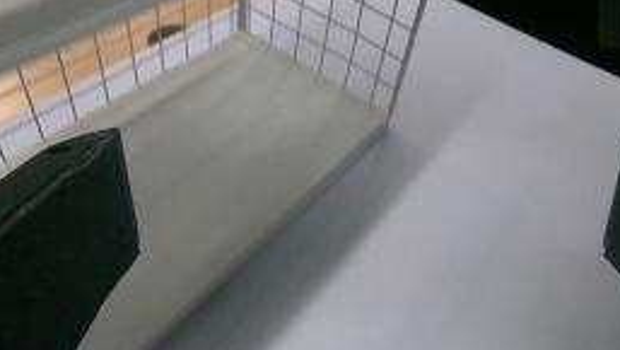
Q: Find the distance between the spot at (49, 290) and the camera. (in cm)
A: About 7.0 cm.
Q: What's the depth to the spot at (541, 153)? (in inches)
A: About 16.2 in.
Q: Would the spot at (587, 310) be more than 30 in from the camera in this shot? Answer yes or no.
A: No.
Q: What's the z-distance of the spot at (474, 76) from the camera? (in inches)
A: About 18.5 in.
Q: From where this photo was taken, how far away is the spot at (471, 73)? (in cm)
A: About 47.1 cm.
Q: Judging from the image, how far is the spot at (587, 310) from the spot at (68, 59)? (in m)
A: About 0.419 m.
